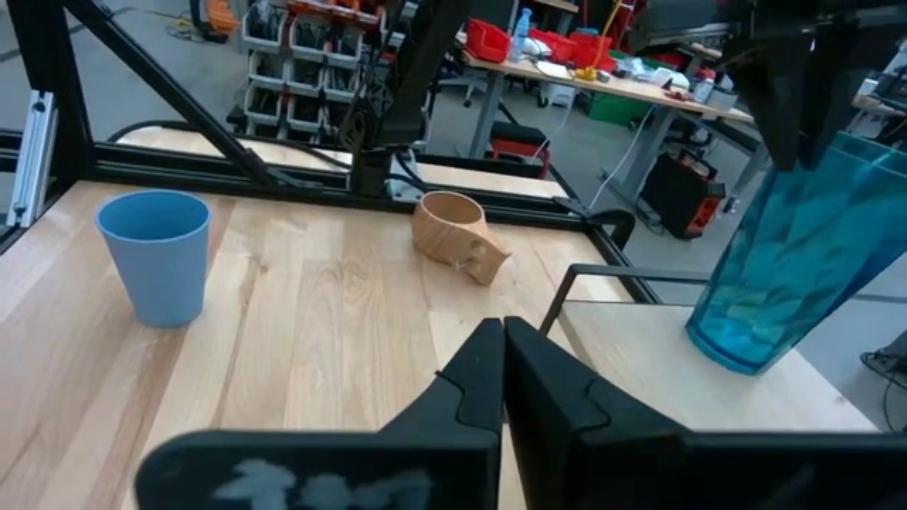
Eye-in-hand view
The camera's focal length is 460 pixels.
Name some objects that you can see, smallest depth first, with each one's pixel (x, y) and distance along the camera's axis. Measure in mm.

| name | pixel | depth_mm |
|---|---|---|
| blue plastic cup | [158, 240] | 414 |
| workbench | [312, 318] | 470 |
| wooden cup | [451, 228] | 563 |
| storage bin rack | [306, 57] | 1997 |
| red plastic bin | [486, 41] | 2134 |
| blue bottle | [522, 29] | 2254 |
| red plastic bin | [586, 51] | 2460 |
| red plastic bin | [561, 47] | 2492 |
| red black machine | [685, 191] | 2845 |
| workbench | [628, 187] | 3214 |
| green box | [610, 108] | 4574 |

